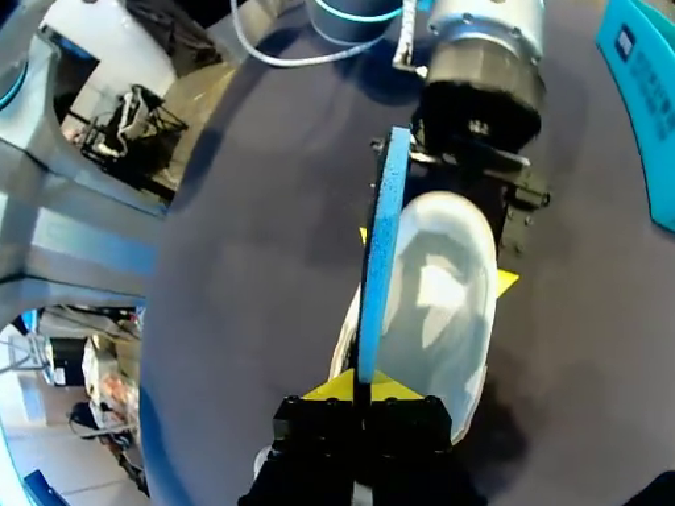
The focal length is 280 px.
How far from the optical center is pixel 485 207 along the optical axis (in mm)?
224

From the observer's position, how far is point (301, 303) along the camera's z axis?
26.5 centimetres

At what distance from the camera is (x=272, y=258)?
0.29 meters

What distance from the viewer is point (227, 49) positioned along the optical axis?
1.56m

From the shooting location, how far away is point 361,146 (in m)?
0.28

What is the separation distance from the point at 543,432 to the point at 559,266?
15.6 cm

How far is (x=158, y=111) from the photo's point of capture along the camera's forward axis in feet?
5.36

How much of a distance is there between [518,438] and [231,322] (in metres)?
0.32

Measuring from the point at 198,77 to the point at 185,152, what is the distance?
104.5 cm

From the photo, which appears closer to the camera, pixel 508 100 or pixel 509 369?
pixel 508 100

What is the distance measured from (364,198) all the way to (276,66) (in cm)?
30.9

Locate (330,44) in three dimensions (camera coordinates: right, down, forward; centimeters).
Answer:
(-2.1, -33.5, 35.3)

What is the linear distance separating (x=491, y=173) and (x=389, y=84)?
0.21 m

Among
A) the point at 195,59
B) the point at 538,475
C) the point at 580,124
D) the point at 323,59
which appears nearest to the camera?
the point at 538,475

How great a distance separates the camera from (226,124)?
1.236 feet

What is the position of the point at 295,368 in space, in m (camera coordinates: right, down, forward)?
(-0.042, 0.111, 0.252)

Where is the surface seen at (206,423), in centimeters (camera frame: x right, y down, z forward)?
(-17.3, 21.1, 27.5)

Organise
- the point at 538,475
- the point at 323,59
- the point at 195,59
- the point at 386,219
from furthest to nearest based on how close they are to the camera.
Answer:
the point at 195,59, the point at 323,59, the point at 538,475, the point at 386,219

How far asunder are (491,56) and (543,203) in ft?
0.36

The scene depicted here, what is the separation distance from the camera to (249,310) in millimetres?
283

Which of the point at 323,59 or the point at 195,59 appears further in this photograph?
the point at 195,59

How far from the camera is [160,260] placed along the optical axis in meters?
0.36

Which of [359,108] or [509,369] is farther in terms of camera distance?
[359,108]
